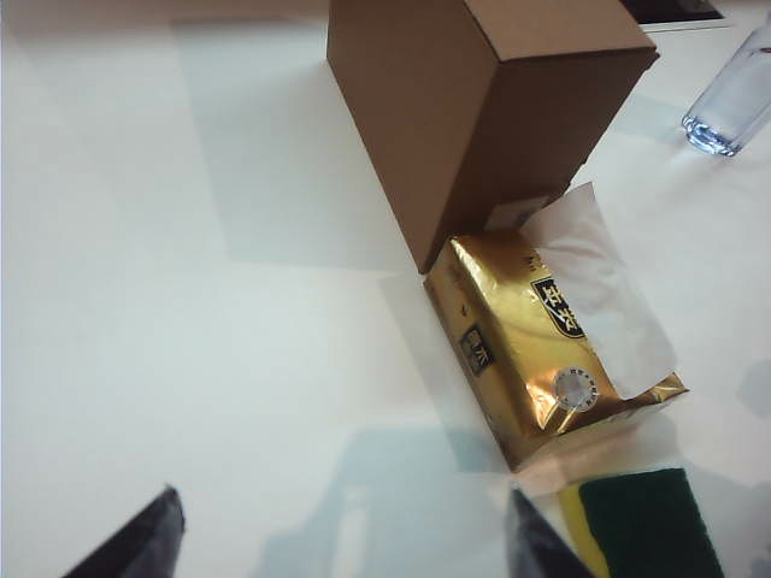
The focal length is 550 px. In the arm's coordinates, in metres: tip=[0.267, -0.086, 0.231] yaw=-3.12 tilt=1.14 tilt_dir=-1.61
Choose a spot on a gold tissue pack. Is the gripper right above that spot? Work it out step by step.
Gold tissue pack: pixel (530, 349)
Going straight down, the gripper lands: below the image
Error right in the image ≈ 0.105 m
Error up in the image ≈ 0.128 m
Image right, in the arm's axes = (cos(yaw), sin(yaw)) = (cos(-3.12), sin(-3.12)) = (-1.000, -0.022)
Image up, in the arm's axes = (-sin(yaw), cos(yaw)) = (0.022, -1.000)
Move = error right * image right + error up * image up = 0.105 * (-1.000, -0.022) + 0.128 * (0.022, -1.000) = (-0.102, -0.130) m
New position = tip + move = (0.267, -0.086) + (-0.102, -0.130) = (0.165, -0.216) m
Length of the move = sqrt((-0.102)^2 + (-0.130)^2) = 0.165 m
Lined up (within 0.02 m)? 0.165 >= 0.02, so no
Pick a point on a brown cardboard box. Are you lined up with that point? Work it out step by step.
Brown cardboard box: pixel (482, 108)
Going straight down, the gripper lands: below the image
Error right in the image ≈ 0.056 m
Error up in the image ≈ 0.202 m
Image right, in the arm's axes = (cos(yaw), sin(yaw)) = (cos(-3.12), sin(-3.12)) = (-1.000, -0.022)
Image up, in the arm's axes = (-sin(yaw), cos(yaw)) = (0.022, -1.000)
Move = error right * image right + error up * image up = 0.056 * (-1.000, -0.022) + 0.202 * (0.022, -1.000) = (-0.052, -0.203) m
New position = tip + move = (0.267, -0.086) + (-0.052, -0.203) = (0.215, -0.289) m
Length of the move = sqrt((-0.052)^2 + (-0.203)^2) = 0.210 m
Lined up (within 0.02 m)? 0.210 >= 0.02, so no
